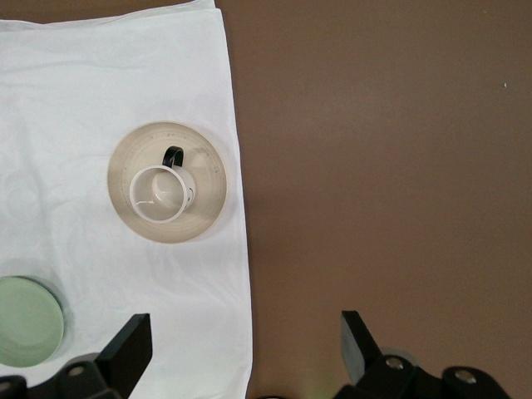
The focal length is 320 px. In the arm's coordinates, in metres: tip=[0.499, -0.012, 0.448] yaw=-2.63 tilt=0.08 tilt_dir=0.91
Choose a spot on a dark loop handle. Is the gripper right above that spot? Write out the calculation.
Dark loop handle: at (174, 154)
Where the gripper would land: (277, 196)
Error right in the picture ≈ -0.171 m
Error up in the picture ≈ 0.083 m
Picture right, in the arm's axes = (cos(yaw), sin(yaw)) = (cos(-2.63), sin(-2.63)) = (-0.872, -0.490)
Picture up, in the arm's axes = (-sin(yaw), cos(yaw)) = (0.490, -0.872)
Move = error right · picture right + error up · picture up = -0.171 · (-0.872, -0.490) + 0.083 · (0.490, -0.872) = (0.190, 0.011) m
Goal = tip + move = (0.499, -0.012) + (0.190, 0.011) = (0.689, -0.001) m
Length of the move = √(0.190² + 0.011²) = 0.190 m
Lined up (within 0.02 m)? 0.190 ≥ 0.02, so no
